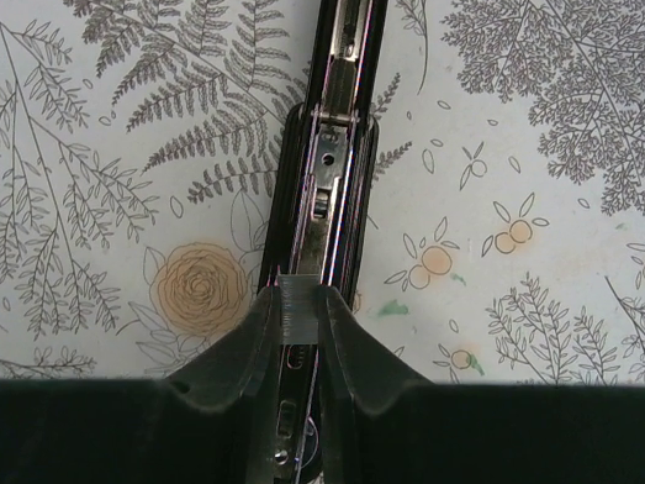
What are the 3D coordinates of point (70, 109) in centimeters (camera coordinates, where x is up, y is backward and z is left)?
(5.5, -19.5, 10.4)

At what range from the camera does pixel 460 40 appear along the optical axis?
0.646 ft

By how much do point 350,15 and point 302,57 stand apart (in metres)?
0.032

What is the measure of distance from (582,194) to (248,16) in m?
0.155

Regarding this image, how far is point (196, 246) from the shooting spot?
0.656 feet

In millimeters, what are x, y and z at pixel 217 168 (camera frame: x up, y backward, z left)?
(30, -198, 43)

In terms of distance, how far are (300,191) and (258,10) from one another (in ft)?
0.266

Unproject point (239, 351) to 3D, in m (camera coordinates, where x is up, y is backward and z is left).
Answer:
(-0.021, -0.093, 0.016)

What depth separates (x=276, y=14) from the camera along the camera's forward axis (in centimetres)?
19.5

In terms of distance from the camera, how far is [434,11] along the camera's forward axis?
196 millimetres

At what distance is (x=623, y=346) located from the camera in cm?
20.6

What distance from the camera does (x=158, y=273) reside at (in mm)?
200

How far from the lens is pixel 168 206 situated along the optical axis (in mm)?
199

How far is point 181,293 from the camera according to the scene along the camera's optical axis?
0.659 feet

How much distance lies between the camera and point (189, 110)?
0.644 feet

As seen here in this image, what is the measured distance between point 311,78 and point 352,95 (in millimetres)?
16

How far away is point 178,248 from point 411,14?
0.444 feet

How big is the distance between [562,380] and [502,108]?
0.382ft
